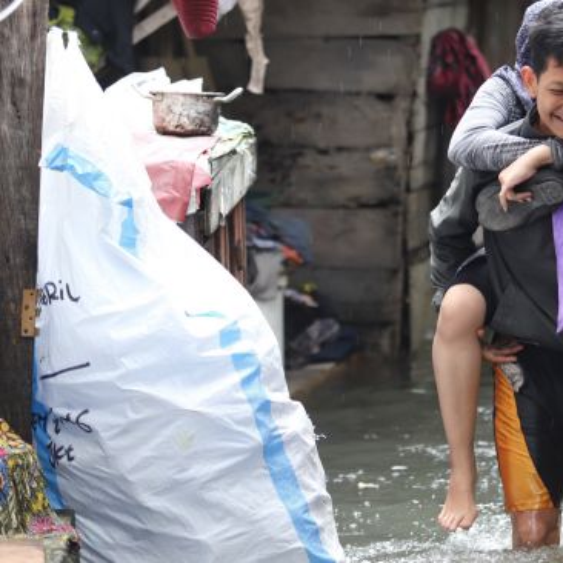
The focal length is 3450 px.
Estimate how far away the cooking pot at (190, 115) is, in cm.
1163.3
